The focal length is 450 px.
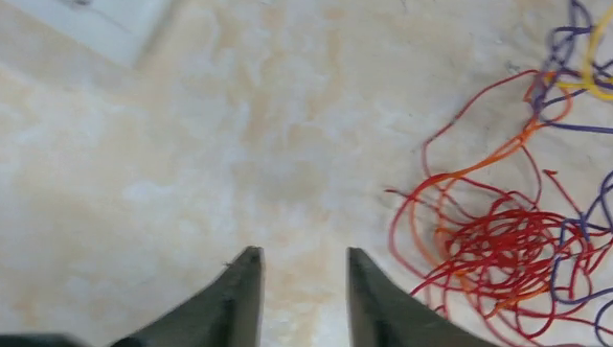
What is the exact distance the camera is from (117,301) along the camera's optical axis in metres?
0.24

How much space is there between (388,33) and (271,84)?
65 mm

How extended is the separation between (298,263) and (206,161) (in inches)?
2.88

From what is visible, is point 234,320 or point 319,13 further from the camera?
point 319,13

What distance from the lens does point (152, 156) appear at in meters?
0.24

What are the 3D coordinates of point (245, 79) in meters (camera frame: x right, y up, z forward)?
(-0.032, 0.048, 0.237)

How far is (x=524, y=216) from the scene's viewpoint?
0.23 metres

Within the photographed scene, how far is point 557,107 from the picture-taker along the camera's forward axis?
0.758 feet

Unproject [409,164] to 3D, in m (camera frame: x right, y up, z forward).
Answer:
(0.053, 0.004, 0.235)

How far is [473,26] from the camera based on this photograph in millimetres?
231

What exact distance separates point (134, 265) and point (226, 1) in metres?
0.15

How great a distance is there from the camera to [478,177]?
9.22 inches

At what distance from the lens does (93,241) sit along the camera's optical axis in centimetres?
24.4

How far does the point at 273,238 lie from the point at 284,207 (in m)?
0.02

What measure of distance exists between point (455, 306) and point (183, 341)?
0.20 m

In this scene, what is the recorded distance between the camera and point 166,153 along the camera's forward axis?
0.24 metres

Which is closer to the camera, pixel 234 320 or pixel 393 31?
pixel 234 320

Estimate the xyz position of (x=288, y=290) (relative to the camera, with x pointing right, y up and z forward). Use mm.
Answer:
(-10, -63, 241)

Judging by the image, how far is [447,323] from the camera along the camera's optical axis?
8.6cm

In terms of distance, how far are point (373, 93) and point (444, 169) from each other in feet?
0.18
